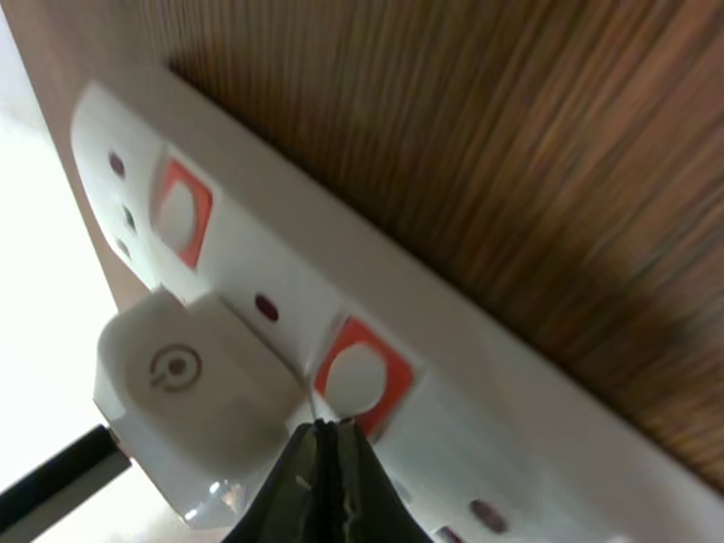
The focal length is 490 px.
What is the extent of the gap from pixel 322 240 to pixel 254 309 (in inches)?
0.83

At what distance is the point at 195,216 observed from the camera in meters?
0.10

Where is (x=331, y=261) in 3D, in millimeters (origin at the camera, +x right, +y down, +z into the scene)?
(-6, -2, 90)

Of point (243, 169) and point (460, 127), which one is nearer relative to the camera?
point (460, 127)

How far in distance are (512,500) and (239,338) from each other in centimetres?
5.6

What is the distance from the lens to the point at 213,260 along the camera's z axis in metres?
0.10

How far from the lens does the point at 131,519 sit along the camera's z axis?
65.1 centimetres

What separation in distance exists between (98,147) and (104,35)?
45mm

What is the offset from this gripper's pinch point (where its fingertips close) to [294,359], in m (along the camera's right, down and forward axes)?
(-0.006, -0.017, 0.003)

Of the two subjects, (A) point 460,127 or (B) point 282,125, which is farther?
(B) point 282,125

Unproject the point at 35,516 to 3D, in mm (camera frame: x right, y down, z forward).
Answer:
(-60, 45, 85)

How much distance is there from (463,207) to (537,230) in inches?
0.51

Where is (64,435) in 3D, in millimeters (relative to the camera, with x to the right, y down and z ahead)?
(-257, 142, 402)

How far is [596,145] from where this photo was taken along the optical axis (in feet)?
0.21

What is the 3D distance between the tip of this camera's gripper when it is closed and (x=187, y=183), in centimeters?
6.1

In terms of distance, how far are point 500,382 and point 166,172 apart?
8.0cm

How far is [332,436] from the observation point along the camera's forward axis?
0.284 ft

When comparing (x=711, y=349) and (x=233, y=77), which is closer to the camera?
(x=711, y=349)

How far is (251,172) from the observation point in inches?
3.98

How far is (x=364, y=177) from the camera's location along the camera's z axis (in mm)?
96

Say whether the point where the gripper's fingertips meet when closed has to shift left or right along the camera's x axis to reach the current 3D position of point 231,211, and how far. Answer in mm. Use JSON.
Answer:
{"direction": "left", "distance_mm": 19}

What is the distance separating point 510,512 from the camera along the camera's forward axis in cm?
7.9

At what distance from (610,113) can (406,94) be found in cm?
3.0

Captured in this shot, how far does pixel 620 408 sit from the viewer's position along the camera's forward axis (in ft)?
0.28

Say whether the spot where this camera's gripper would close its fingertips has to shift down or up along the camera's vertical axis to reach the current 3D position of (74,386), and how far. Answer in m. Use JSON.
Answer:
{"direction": "down", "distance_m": 0.057}
